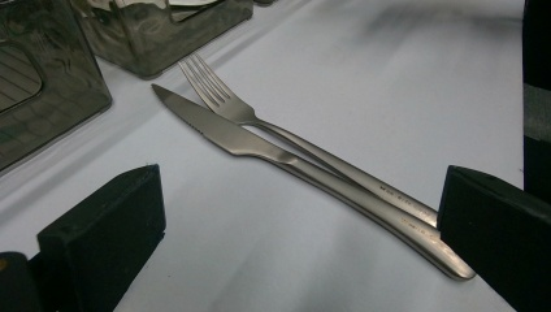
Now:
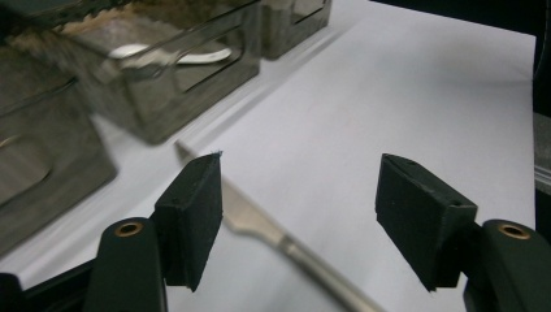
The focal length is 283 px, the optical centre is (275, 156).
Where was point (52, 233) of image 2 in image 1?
[50, 154]
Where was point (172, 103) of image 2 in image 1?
[165, 34]
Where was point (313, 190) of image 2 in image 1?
[309, 118]
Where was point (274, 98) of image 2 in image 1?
[268, 39]
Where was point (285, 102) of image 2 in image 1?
[279, 42]
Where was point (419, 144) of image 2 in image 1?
[411, 80]
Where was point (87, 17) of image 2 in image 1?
out of view
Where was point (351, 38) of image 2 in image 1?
out of view
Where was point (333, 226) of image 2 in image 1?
[329, 148]
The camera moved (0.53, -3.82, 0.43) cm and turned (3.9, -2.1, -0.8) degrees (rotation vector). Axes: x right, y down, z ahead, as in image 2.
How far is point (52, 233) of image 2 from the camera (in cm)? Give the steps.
In image 1: (50, 154)
Lens distortion: small
With the camera's turn undone = (50, 154) rotated by (-3.9, 2.1, 0.8) degrees = (66, 170)
Disparity in y = 170 - 233 = -63 px
Pixels from centre = 170 - 156 = 14 px
Depth = (focal length * move down - pixels from centre * move ahead) / disparity = (283 * (-3.82) - 14 * 0.43) / (-63) = (-1081.06 - 6.02) / (-63) = -1087.08 / (-63) = 17.3 cm
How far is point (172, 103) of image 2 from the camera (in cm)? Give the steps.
In image 1: (165, 34)
Lens distortion: small
With the camera's turn undone = (165, 34) rotated by (-3.9, 2.1, 0.8) degrees = (181, 56)
Disparity in y = 56 - 103 = -47 px
Pixels from centre = 56 - 156 = -100 px
Depth = (focal length * move down - pixels from centre * move ahead) / disparity = (283 * (-3.82) - (-100) * 0.43) / (-47) = (-1081.06 - (-43)) / (-47) = -1038.06 / (-47) = 22.1 cm
